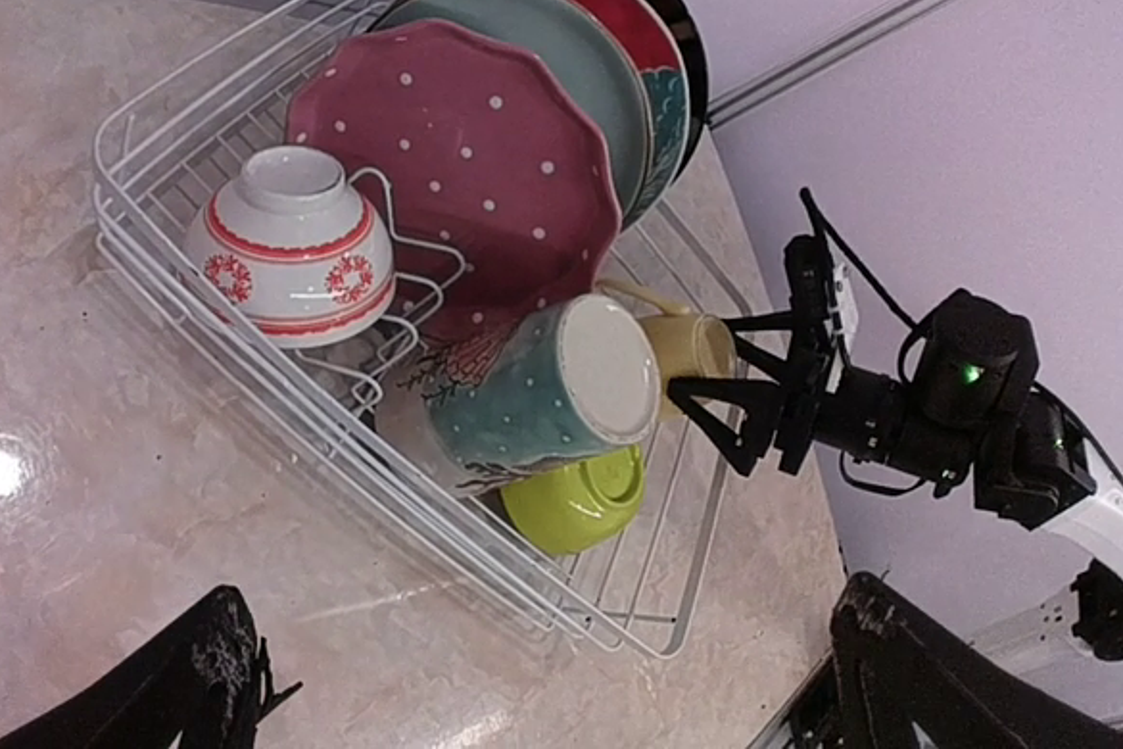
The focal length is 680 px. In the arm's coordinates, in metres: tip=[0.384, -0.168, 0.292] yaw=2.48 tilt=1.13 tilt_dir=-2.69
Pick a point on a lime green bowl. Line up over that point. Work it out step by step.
Lime green bowl: at (573, 507)
Where the gripper would land: (156, 598)
Offset right in the picture: about 0.218 m
Offset up in the picture: about 0.070 m
Picture right, in the arm's axes = (cos(yaw), sin(yaw)) = (cos(2.48), sin(2.48)) = (-0.789, 0.614)
Picture up, in the arm's axes = (-sin(yaw), cos(yaw)) = (-0.614, -0.789)
Move = offset right * picture right + offset up * picture up = 0.218 * (-0.789, 0.614) + 0.070 * (-0.614, -0.789) = (-0.215, 0.079) m
New position = tip + move = (0.384, -0.168) + (-0.215, 0.079) = (0.169, -0.089) m
Distance to move = sqrt((-0.215)^2 + 0.079^2) = 0.229 m
Lined up before the move (within 0.02 m)? 0.229 >= 0.02, so no
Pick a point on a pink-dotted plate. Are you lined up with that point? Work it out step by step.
Pink-dotted plate: at (496, 164)
Where the gripper would land: (156, 598)
Offset right in the picture: about 0.105 m
Offset up in the picture: about 0.228 m
Picture right, in the arm's axes = (cos(yaw), sin(yaw)) = (cos(2.48), sin(2.48)) = (-0.789, 0.614)
Picture up, in the arm's axes = (-sin(yaw), cos(yaw)) = (-0.614, -0.789)
Move = offset right * picture right + offset up * picture up = 0.105 * (-0.789, 0.614) + 0.228 * (-0.614, -0.789) = (-0.223, -0.115) m
New position = tip + move = (0.384, -0.168) + (-0.223, -0.115) = (0.161, -0.283) m
Distance to move = sqrt((-0.223)^2 + (-0.115)^2) = 0.251 m
Lined up (within 0.02 m)? 0.251 >= 0.02, so no
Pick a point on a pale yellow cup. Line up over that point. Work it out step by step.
Pale yellow cup: at (692, 344)
Where the gripper would land: (156, 598)
Offset right in the picture: about 0.275 m
Offset up in the picture: about 0.172 m
Picture right, in the arm's axes = (cos(yaw), sin(yaw)) = (cos(2.48), sin(2.48)) = (-0.789, 0.614)
Picture up, in the arm's axes = (-sin(yaw), cos(yaw)) = (-0.614, -0.789)
Move = offset right * picture right + offset up * picture up = 0.275 * (-0.789, 0.614) + 0.172 * (-0.614, -0.789) = (-0.323, 0.033) m
New position = tip + move = (0.384, -0.168) + (-0.323, 0.033) = (0.061, -0.135) m
Distance to move = sqrt((-0.323)^2 + 0.033^2) = 0.325 m
Lined up before the move (within 0.02 m)? 0.325 >= 0.02, so no
